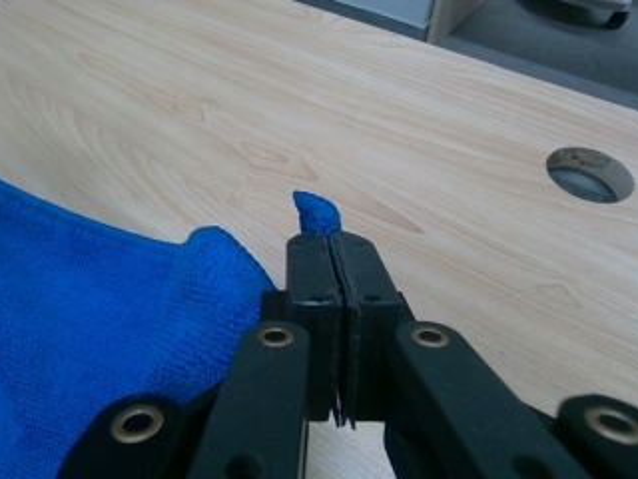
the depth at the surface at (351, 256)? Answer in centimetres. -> Approx. 9.5 centimetres
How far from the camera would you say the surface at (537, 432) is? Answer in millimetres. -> Approx. 50 millimetres
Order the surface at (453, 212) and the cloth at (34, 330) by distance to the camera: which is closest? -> The cloth at (34, 330)
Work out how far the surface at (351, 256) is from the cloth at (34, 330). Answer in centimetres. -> Approx. 16.5 centimetres
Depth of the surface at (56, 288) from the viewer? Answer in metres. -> Approx. 0.192 metres
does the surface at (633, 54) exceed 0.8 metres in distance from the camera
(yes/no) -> Yes
